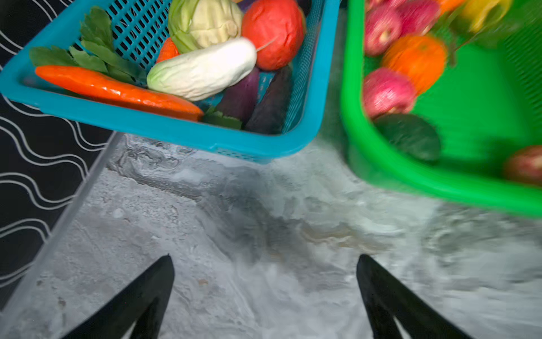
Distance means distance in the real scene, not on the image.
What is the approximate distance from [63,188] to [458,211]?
47.6cm

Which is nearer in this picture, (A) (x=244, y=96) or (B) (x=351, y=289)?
(B) (x=351, y=289)

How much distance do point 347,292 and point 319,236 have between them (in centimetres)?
4.9

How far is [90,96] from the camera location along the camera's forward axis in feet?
0.57

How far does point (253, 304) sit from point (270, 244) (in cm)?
4.9

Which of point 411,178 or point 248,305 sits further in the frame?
point 248,305

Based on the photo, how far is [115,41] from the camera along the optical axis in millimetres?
221

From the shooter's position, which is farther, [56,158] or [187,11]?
[56,158]

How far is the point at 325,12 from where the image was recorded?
0.17 metres

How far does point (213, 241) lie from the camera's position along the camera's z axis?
195mm

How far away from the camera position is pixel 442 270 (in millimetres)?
175

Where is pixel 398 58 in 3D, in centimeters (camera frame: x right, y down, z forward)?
(15.1, -10.6, 21.6)

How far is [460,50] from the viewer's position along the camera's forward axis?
27.8 centimetres

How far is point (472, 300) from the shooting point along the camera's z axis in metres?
0.17

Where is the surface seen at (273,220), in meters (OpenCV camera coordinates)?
(0.007, 0.061, 0.200)

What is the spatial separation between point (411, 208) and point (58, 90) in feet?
1.17

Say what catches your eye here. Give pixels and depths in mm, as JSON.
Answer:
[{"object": "table", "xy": [205, 205], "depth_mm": 210}, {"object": "green basket", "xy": [425, 185], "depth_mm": 114}, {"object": "blue basket", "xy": [175, 132], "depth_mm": 125}]

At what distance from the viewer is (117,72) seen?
0.22 meters
